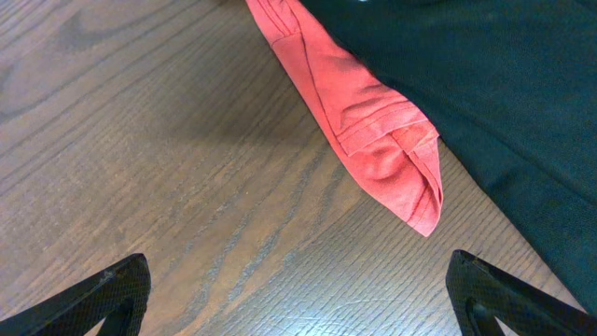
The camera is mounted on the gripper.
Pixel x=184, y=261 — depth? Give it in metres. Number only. 0.233
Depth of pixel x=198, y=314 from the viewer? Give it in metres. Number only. 0.226
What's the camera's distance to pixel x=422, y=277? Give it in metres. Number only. 0.218
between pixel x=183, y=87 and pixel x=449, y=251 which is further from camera pixel x=183, y=87
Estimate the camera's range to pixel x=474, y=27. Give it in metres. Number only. 0.231
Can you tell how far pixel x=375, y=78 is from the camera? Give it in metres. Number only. 0.226
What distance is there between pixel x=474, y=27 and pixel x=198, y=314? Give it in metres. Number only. 0.304
